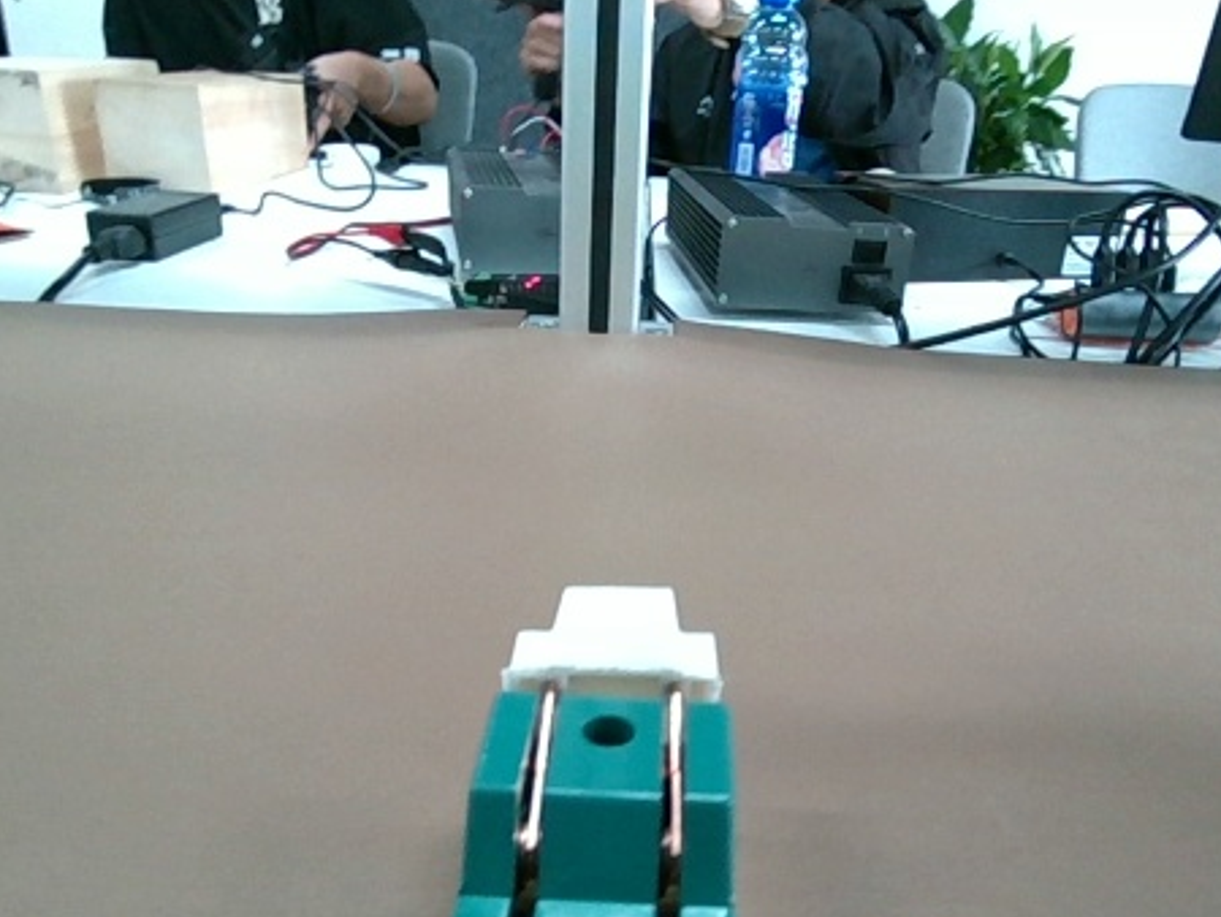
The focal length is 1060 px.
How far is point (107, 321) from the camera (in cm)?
53.0
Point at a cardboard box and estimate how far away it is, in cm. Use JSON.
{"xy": [210, 131], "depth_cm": 88.0}
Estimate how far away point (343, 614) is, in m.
0.291
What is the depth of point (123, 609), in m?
0.288
